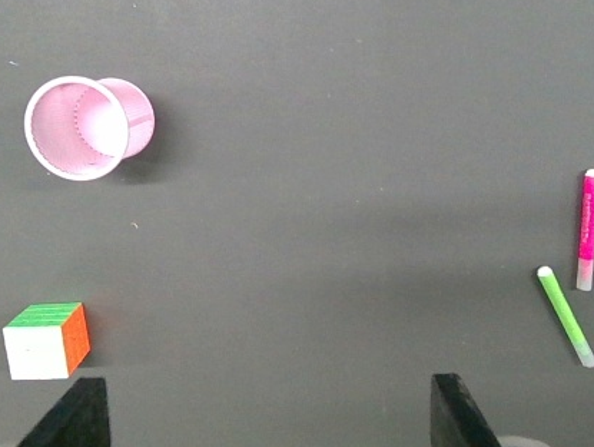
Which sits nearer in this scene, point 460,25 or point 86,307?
point 460,25

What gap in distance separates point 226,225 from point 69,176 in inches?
6.75

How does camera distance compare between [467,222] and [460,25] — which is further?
[467,222]

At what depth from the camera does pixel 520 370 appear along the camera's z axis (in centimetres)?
63.9

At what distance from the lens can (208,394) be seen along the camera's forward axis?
0.66 m

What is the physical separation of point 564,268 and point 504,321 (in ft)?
0.29

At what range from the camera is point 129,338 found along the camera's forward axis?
2.102 feet

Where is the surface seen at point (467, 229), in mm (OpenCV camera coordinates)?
(183, 7, 594)

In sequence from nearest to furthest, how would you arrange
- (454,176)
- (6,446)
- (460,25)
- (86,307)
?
1. (460,25)
2. (454,176)
3. (86,307)
4. (6,446)

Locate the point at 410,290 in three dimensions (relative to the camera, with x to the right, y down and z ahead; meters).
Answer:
(0.125, 0.073, 0.615)

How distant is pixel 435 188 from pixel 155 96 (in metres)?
0.31

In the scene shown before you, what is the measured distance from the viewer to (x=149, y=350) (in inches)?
25.35

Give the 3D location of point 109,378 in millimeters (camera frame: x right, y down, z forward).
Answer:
(-218, 181, 655)

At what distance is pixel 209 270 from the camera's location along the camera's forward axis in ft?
2.02

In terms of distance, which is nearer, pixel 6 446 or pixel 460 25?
pixel 460 25

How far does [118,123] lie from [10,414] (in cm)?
38.1

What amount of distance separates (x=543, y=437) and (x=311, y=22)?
54.7 cm

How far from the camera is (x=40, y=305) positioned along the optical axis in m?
0.63

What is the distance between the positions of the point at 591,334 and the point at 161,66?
21.83 inches

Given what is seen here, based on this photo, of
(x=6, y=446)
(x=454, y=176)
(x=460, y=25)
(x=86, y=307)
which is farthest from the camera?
(x=6, y=446)

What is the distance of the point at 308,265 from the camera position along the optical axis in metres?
0.61

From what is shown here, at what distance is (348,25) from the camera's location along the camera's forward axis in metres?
0.54

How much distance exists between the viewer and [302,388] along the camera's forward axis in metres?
0.65
